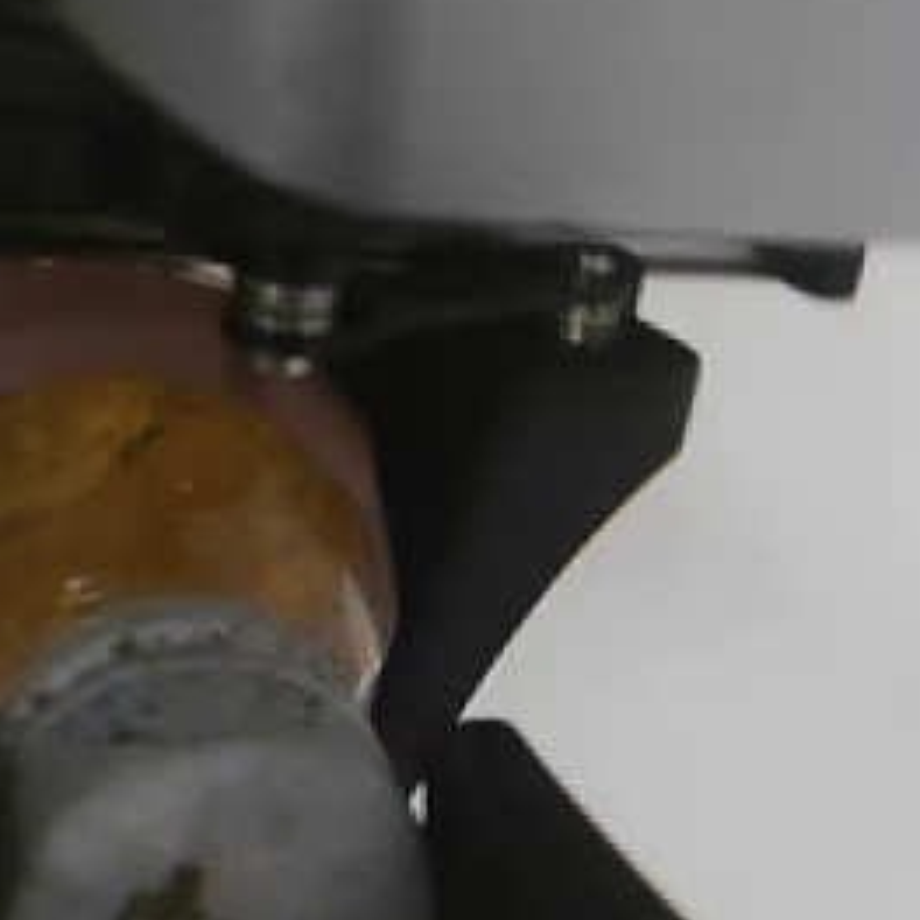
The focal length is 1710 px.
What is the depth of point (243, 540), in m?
0.13
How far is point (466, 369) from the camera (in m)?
0.15
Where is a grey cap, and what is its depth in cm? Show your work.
Location: (215, 876)
Edges: (3, 871), (426, 865)
Size in the image = √((426 - 3)² + (871 - 865)²) = 423 px
Real size ≈ 2.5 cm
Depth = focal length × real size / size in the image = 1710 × 2.5 / 423 = 10.1 cm
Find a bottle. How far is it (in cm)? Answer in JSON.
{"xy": [85, 536], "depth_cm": 12.9}
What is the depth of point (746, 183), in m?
0.07
